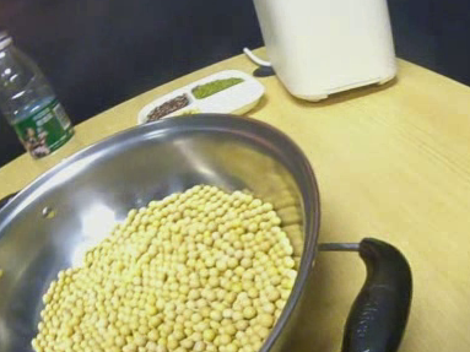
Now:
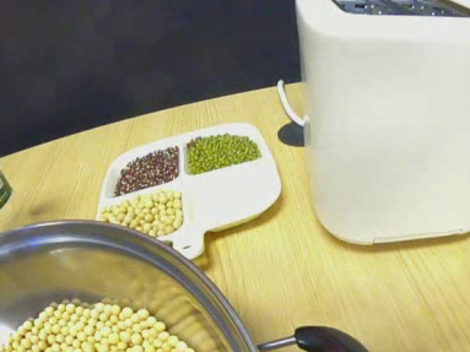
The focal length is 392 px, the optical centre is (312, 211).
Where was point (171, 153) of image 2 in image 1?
[180, 97]
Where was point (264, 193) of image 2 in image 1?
[253, 94]
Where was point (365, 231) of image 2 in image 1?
[319, 87]
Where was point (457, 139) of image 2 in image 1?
[356, 24]
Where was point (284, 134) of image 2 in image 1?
[257, 73]
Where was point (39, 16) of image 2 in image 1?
[49, 31]
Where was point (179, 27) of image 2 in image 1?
[162, 24]
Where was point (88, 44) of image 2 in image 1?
[93, 47]
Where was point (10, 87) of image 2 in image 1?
hidden
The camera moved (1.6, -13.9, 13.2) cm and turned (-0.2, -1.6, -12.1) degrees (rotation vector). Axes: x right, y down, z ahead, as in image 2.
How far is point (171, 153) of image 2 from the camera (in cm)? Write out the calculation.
In image 1: (180, 97)
Lens distortion: too large to triangulate
Depth by eye ≈ 34.7 cm
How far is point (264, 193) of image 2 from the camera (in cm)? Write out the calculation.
In image 1: (253, 94)
Lens distortion: too large to triangulate
Depth by eye ≈ 28.0 cm
